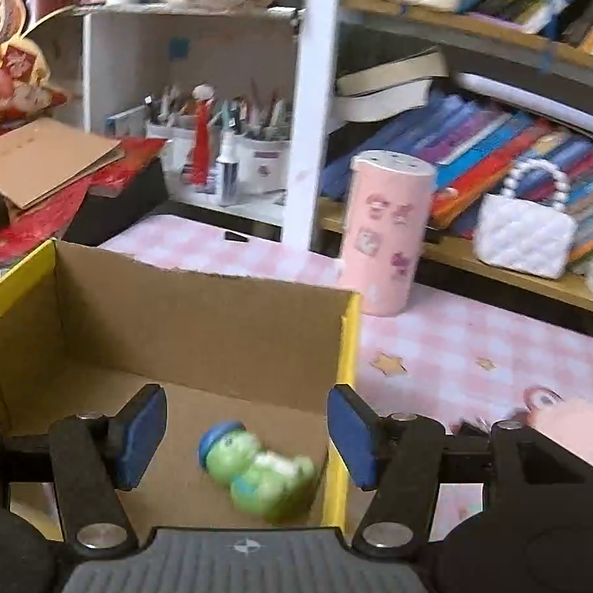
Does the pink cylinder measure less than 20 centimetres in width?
Yes.
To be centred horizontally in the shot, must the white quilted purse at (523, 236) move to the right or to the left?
Left.
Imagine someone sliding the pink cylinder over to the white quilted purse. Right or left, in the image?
Right.
